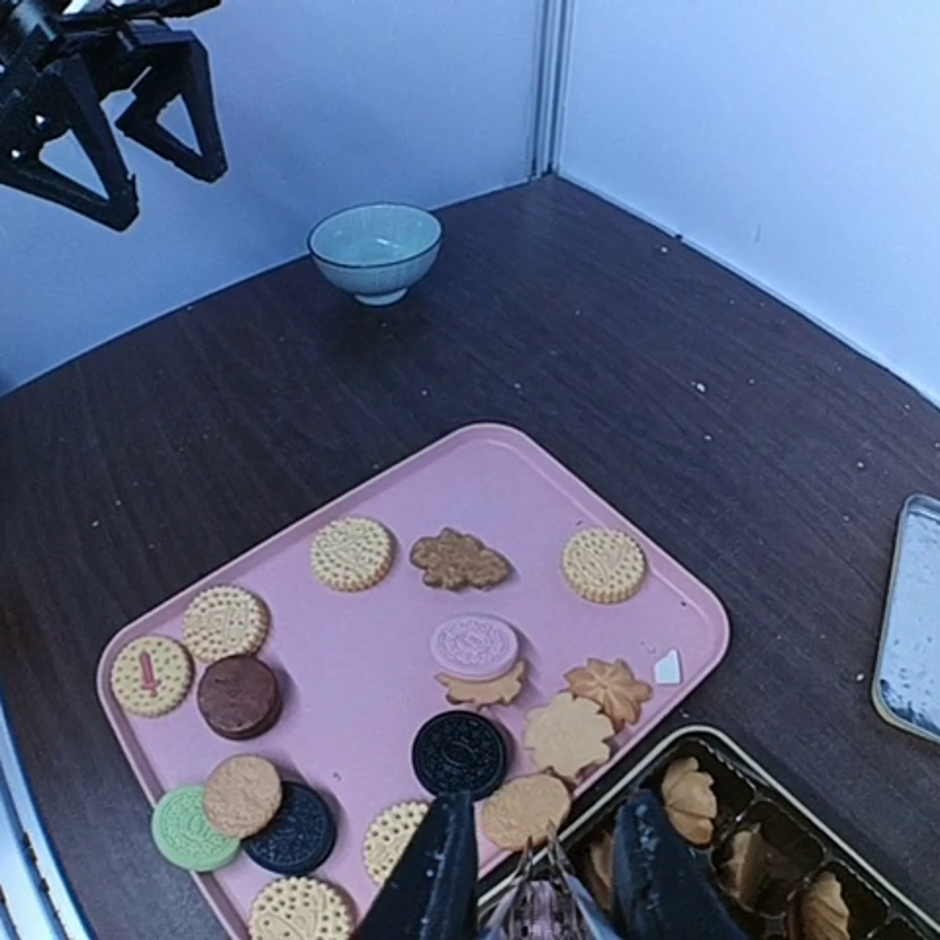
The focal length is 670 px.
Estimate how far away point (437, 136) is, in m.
0.677
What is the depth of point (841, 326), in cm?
59.4
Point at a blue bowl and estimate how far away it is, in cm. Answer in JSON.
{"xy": [361, 239], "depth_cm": 55.3}
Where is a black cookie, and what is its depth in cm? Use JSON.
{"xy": [457, 749], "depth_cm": 29.5}
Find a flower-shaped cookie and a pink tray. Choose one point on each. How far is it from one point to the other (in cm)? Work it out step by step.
Flower-shaped cookie: pixel (610, 684), depth: about 32.3 cm
Pink tray: pixel (349, 655), depth: about 33.3 cm
Difference across the image: about 13.6 cm
Depth difference = 33.3 - 32.3 = 1.0 cm
Straight-line distance = sqrt(difference across the image^2 + depth difference^2) = sqrt(13.6^2 + 1.0^2) = 13.6 cm
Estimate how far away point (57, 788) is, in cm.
26.0
